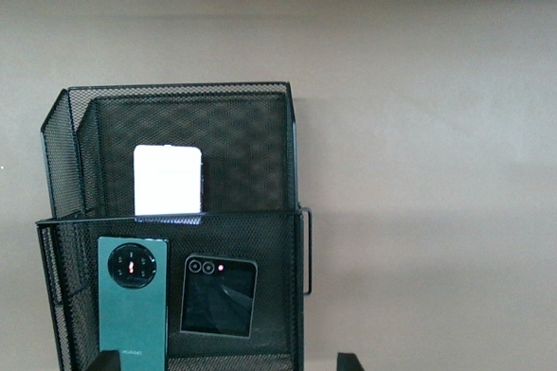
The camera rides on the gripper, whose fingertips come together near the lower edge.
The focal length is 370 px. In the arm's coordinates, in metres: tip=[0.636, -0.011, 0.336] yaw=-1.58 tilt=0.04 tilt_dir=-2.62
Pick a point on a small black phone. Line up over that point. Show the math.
Small black phone: pixel (219, 291)
Where the gripper would land: (239, 259)
Gap right in the image ≈ -0.020 m
Gap up in the image ≈ -0.032 m
Image right, in the arm's axes = (cos(yaw), sin(yaw)) = (cos(-1.58), sin(-1.58)) = (-0.009, -1.000)
Image up, in the arm's axes = (-sin(yaw), cos(yaw)) = (1.000, -0.009)
Move = gap right × image right + gap up × image up = -0.020 × (-0.009, -1.000) + (-0.032) × (1.000, -0.009) = (-0.032, 0.020) m
New position = tip + move = (0.636, -0.011) + (-0.032, 0.020) = (0.604, 0.009) m
Distance to move = √((-0.032)² + 0.020²) = 0.038 m
Already lined up (within 0.02 m)? 0.038 ≥ 0.02, so no
